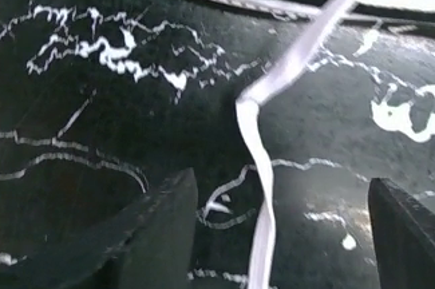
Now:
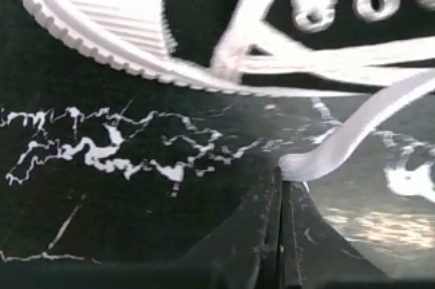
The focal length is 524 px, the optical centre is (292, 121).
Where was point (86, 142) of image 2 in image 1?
[102, 42]
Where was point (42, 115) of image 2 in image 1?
[65, 12]
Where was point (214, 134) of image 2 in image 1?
[218, 50]
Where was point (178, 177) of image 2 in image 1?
[182, 85]
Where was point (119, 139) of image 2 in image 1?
[132, 44]
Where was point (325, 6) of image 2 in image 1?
out of view
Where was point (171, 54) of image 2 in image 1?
out of view
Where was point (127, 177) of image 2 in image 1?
[136, 79]
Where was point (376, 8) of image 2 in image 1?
out of view
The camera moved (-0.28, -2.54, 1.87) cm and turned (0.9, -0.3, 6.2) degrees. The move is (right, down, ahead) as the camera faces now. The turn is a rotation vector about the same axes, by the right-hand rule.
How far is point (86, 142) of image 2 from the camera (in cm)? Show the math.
In image 1: (102, 42)
Lens distortion: small
Without the rotation = (102, 42) rotated by (-0.9, 0.3, -6.2) degrees = (99, 71)
Parallax in y = 71 - 142 = -71 px
Pixels from centre = 71 - 121 = -50 px
Depth = (focal length · move down - pixels from centre · move ahead) / parallax = (524 · (-2.54) - (-50) · 1.87) / (-71) = (-1330.96 - (-93.5)) / (-71) = -1237.46 / (-71) = 17.4 cm
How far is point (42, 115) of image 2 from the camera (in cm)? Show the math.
In image 1: (65, 12)
Lens distortion: small
Without the rotation = (65, 12) rotated by (-0.9, 0.3, -6.2) degrees = (59, 46)
Parallax in y = 46 - 115 = -69 px
Pixels from centre = 46 - 121 = -75 px
Depth = (focal length · move down - pixels from centre · move ahead) / parallax = (524 · (-2.54) - (-75) · 1.87) / (-69) = (-1330.96 - (-140.25)) / (-69) = -1190.71 / (-69) = 17.3 cm
